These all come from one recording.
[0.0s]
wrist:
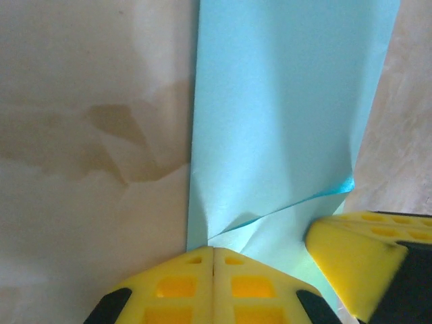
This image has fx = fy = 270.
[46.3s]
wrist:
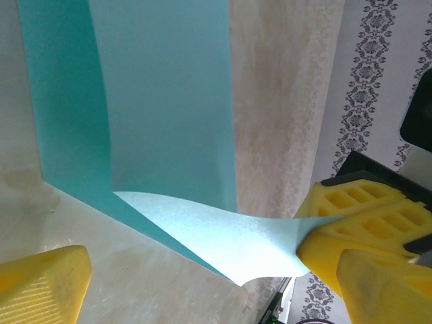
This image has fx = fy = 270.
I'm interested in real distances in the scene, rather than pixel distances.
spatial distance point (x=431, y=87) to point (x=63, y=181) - 17 centimetres
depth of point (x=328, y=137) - 69 centimetres
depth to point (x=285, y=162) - 39 centimetres
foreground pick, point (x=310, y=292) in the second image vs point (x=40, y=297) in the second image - Point (x=40, y=297) in the second image
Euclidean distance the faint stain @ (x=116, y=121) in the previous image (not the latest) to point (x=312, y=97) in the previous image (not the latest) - 7 centimetres
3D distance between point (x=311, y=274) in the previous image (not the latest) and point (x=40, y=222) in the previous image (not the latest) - 14 centimetres
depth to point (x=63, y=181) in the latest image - 10 centimetres
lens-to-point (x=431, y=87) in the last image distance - 13 centimetres
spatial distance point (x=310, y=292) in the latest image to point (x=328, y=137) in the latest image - 44 centimetres
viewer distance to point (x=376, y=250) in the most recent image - 10 centimetres
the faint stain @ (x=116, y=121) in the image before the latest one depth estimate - 6 centimetres
